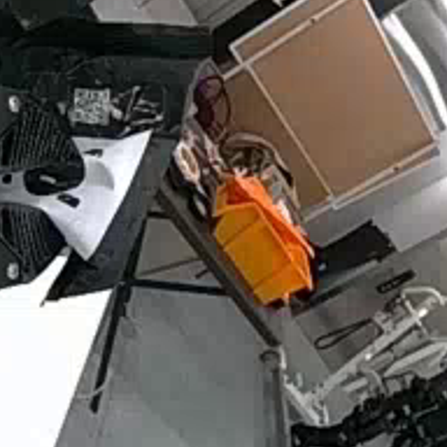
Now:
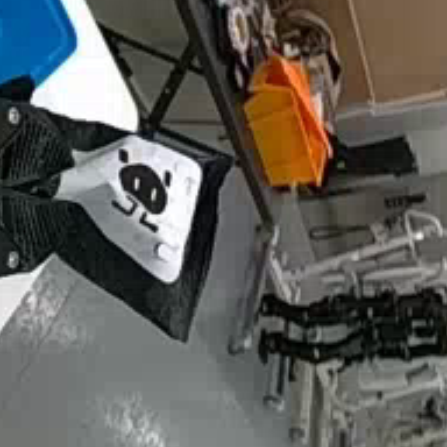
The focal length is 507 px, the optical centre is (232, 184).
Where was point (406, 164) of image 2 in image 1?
[382, 246]
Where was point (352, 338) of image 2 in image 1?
[399, 445]
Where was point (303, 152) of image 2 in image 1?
[286, 260]
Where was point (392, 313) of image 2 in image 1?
[429, 402]
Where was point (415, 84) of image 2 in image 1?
[364, 169]
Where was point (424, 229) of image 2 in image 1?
[425, 303]
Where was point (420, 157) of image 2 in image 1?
[392, 235]
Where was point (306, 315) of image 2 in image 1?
[342, 435]
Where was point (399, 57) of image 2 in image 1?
[340, 149]
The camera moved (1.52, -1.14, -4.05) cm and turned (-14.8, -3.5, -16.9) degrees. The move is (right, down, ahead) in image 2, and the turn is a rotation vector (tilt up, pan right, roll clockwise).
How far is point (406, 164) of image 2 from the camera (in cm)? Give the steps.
Match in image 1: (382, 246)
Lens distortion: small
Without the rotation = (382, 246) rotated by (14.8, 3.5, 16.9) degrees = (409, 162)
Disparity in x = 409 - 406 = 3 px, too small to triangulate
Estimated depth ≈ 503.8 cm
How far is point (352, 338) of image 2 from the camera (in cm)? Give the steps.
Match in image 1: (399, 445)
Lens distortion: small
Without the rotation = (399, 445) rotated by (14.8, 3.5, 16.9) degrees = (356, 337)
Disparity in x = 356 - 352 = 4 px, too small to triangulate
Estimated depth ≈ 313.8 cm
